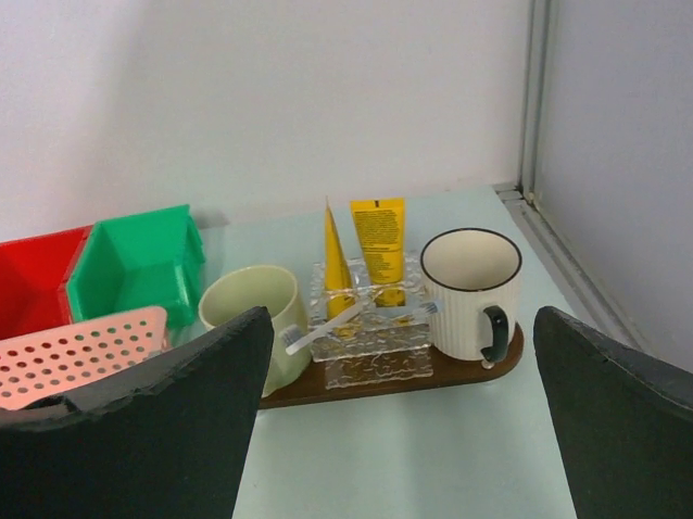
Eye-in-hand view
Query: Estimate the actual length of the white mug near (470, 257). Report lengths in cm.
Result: I'd put the white mug near (470, 257) at 12.3 centimetres.
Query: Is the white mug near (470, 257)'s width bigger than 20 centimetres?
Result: No.
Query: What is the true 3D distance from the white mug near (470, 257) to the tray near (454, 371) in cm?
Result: Close to 10.9 centimetres.
